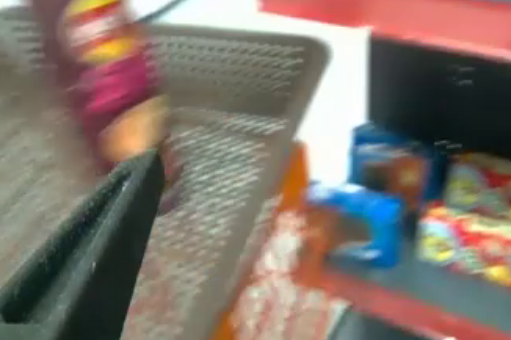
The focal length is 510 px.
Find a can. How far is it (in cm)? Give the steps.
Location: (96, 43)
Edges: (66, 97), (148, 62)
Size in pixels = √((148 − 66)² + (97 − 62)²) = 89 px
Actual size ≈ 5.2 cm
Depth = focal length × actual size / size in pixels = 510 × 5.2 / 89 = 29.8 cm
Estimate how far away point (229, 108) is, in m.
0.477
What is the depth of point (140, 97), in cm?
31.7
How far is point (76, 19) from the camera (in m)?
0.268
